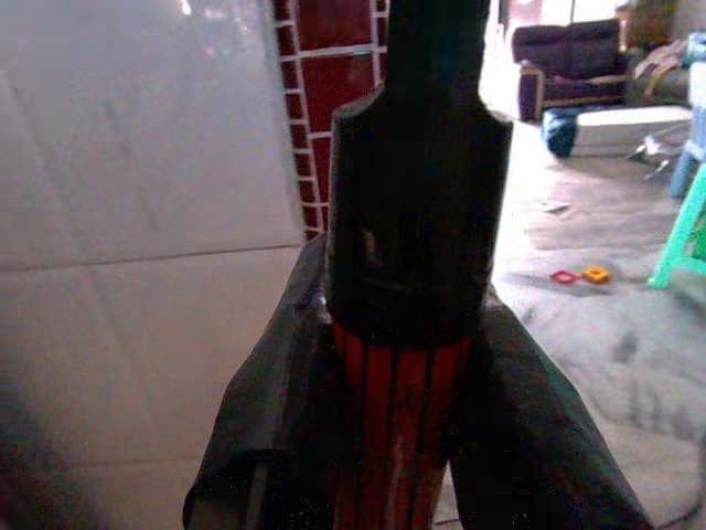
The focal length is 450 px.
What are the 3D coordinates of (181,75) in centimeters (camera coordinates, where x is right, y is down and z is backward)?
(-10.8, -11.5, -27.6)

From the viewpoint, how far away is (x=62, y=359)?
0.40m

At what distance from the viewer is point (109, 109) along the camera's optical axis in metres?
0.29

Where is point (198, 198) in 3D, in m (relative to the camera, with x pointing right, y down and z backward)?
(-0.112, -0.046, -0.316)

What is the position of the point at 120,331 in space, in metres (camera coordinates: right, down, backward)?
(-0.202, 0.058, -0.383)

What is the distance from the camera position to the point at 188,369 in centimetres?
40.1

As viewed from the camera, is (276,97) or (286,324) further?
(276,97)

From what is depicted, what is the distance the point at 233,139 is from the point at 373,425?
0.26m

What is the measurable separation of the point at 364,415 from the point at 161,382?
39.6 centimetres

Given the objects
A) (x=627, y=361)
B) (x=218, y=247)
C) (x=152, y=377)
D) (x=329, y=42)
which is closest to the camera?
(x=329, y=42)

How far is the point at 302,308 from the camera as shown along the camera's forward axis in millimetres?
70

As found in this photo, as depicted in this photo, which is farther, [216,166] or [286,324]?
[216,166]

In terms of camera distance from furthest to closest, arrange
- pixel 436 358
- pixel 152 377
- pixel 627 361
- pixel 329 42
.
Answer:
pixel 627 361
pixel 152 377
pixel 329 42
pixel 436 358

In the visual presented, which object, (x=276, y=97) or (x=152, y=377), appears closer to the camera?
(x=276, y=97)

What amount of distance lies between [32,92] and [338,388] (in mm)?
325

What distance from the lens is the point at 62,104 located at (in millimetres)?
288

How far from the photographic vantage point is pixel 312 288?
0.07 metres

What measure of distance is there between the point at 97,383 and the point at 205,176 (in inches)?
9.60

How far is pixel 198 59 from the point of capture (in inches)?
10.64

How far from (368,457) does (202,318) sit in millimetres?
327

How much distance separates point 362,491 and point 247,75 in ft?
0.84

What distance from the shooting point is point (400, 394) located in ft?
0.21

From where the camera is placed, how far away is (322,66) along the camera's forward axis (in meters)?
0.27
